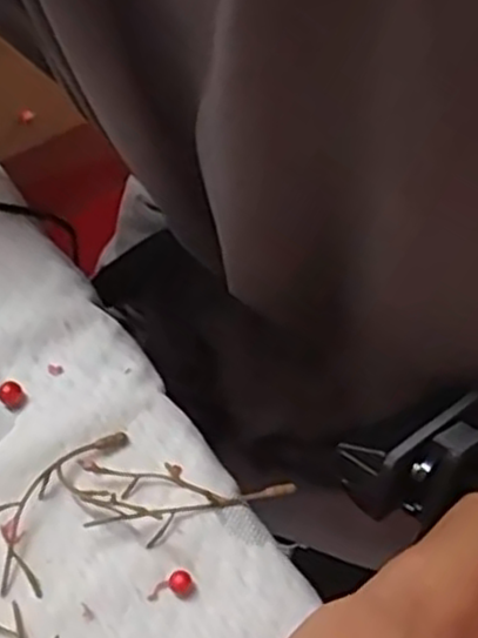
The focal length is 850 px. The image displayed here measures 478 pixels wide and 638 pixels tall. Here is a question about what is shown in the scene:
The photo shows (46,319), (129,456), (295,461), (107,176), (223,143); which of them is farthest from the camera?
(107,176)

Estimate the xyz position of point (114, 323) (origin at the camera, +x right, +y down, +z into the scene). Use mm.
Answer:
(-55, 2, 379)

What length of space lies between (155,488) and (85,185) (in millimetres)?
474

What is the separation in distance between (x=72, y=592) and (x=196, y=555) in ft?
0.155

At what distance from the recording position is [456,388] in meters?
0.357

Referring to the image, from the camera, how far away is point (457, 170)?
0.876 ft

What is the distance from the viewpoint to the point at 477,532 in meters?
0.289

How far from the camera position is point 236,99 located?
0.911 feet

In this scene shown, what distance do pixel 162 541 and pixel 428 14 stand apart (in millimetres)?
201

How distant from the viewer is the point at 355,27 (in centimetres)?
23.7

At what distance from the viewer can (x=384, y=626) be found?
0.807 feet

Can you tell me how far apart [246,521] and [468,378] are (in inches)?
4.39

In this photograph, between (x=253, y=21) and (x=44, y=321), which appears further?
(x=44, y=321)

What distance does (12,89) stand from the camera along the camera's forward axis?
2.168 feet

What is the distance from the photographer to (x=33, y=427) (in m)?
0.344

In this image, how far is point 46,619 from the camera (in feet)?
0.970

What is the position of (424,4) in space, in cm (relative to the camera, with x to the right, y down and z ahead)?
(4.8, -8.2, 22.8)

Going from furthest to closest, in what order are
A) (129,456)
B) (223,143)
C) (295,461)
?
(295,461)
(129,456)
(223,143)

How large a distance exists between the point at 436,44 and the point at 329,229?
0.273 feet

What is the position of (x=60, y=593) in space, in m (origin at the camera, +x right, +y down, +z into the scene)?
(-0.065, 0.100, 0.302)

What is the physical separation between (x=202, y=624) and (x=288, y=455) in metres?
0.218

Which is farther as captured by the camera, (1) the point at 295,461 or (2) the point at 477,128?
(1) the point at 295,461
